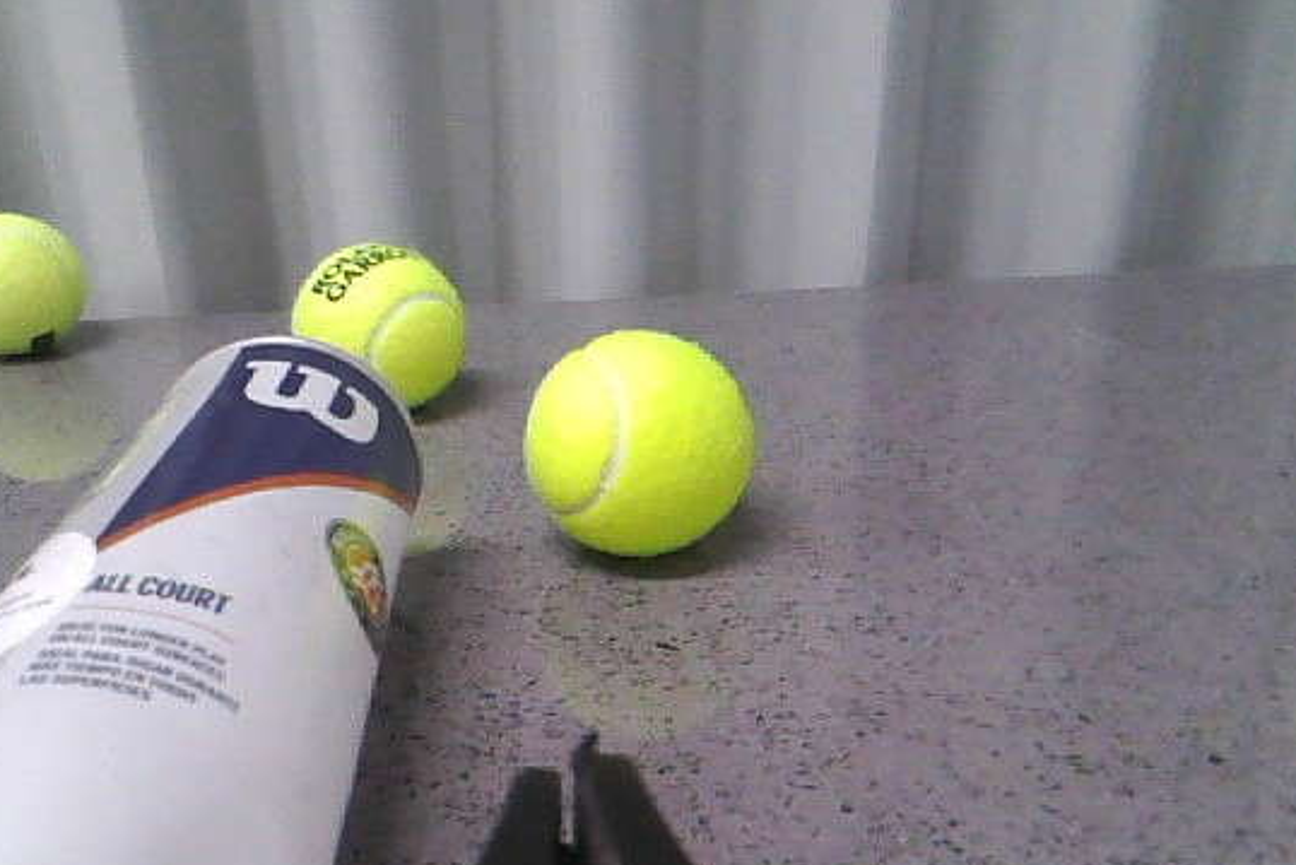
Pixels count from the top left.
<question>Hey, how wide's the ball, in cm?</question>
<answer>6.4cm</answer>
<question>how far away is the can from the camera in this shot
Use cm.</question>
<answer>16.8cm</answer>
